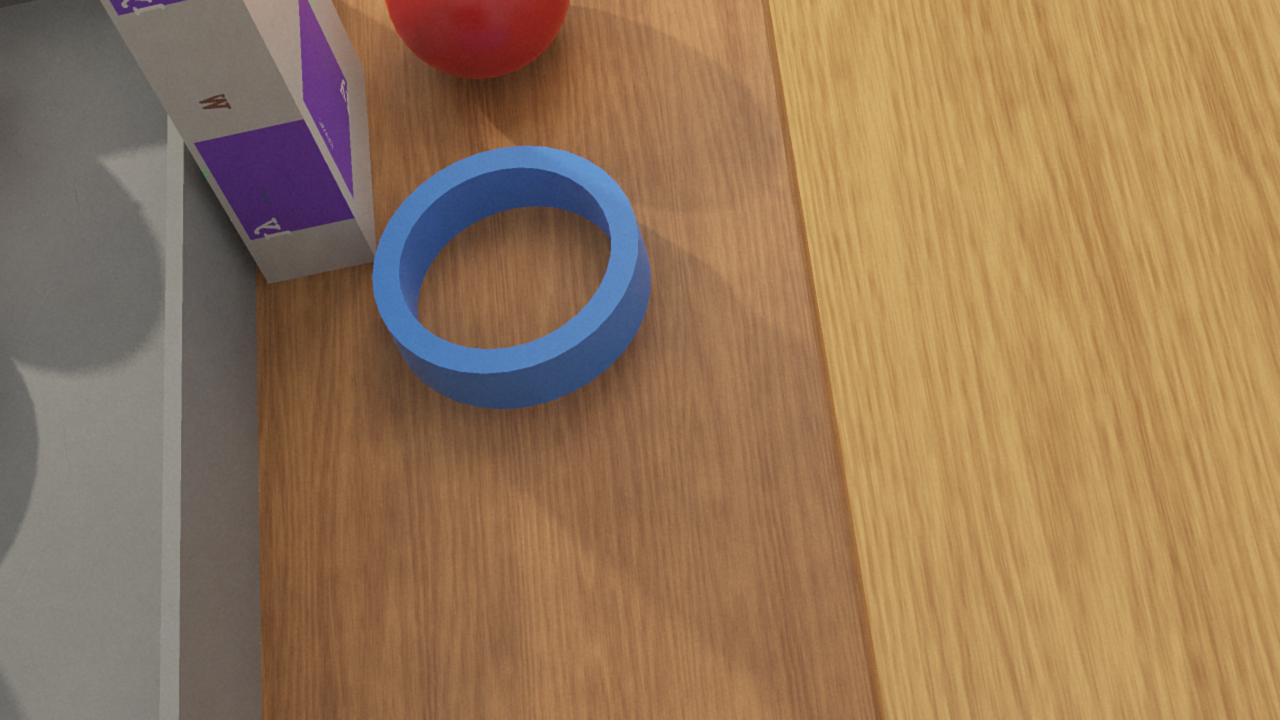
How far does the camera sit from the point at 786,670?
713mm

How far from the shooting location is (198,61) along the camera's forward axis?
0.727 metres

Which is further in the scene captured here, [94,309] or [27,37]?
[27,37]

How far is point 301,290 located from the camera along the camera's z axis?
828mm

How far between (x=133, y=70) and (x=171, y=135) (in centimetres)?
13.0

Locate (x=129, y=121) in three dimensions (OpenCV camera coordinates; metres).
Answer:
(-0.199, -0.093, 0.883)

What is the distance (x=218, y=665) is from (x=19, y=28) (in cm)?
33.8

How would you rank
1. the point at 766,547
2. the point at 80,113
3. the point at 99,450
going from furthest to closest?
the point at 80,113 → the point at 99,450 → the point at 766,547

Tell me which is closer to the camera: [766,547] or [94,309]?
[766,547]

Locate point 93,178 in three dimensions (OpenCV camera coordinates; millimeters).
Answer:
(-210, -70, 872)

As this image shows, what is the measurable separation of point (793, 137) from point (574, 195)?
2.706 feet

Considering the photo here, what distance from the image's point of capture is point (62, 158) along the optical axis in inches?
34.64

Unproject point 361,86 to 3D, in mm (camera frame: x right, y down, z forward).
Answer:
(-106, -104, 865)

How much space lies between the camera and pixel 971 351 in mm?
1499

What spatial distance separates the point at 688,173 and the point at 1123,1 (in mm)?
889

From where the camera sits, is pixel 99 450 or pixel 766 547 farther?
pixel 99 450

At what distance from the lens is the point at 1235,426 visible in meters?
1.434

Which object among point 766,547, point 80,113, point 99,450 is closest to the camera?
point 766,547

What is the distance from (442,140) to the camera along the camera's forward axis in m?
0.852

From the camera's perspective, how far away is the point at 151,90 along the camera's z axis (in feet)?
2.919

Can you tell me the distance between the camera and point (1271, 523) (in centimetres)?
139.5

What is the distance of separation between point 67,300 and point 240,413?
0.343 ft

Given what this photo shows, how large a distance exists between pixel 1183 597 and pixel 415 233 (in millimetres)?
731
